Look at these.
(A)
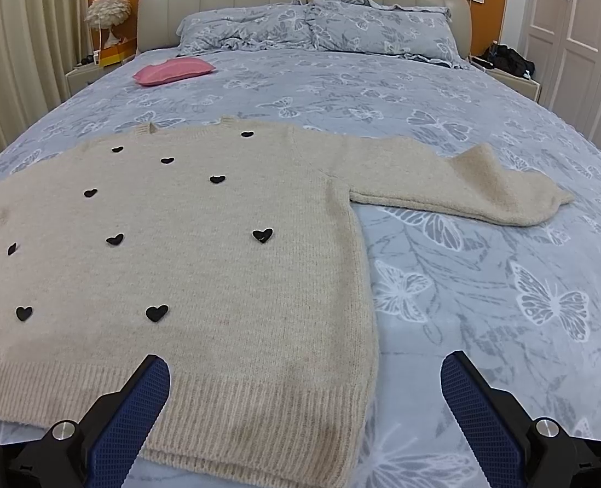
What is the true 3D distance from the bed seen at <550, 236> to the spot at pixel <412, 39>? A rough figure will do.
118 cm
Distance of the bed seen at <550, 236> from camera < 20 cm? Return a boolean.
false
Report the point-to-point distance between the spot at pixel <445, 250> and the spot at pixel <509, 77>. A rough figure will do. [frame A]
186 cm
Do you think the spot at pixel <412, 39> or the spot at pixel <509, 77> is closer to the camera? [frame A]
the spot at pixel <412, 39>
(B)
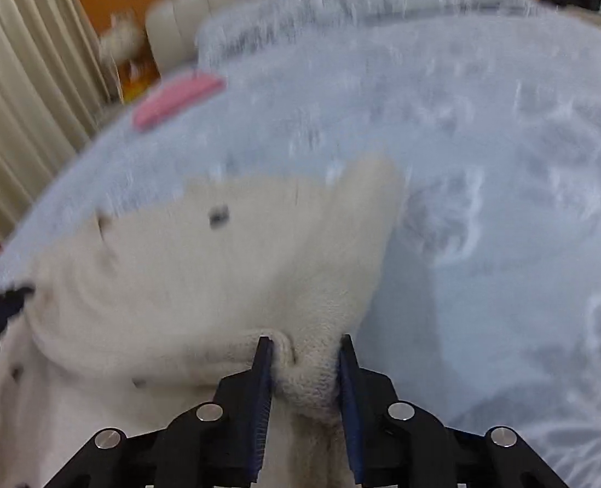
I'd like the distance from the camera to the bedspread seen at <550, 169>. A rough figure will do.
21 cm
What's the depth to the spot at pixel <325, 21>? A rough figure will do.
91 cm
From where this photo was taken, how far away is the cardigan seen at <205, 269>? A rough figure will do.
23 cm
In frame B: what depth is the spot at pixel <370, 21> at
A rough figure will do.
86 cm
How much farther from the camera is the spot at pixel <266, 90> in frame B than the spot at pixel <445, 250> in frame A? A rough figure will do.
23 cm
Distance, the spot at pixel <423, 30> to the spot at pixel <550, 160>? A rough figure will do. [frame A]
98 cm
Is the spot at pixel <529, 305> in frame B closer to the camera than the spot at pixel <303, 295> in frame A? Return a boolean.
true
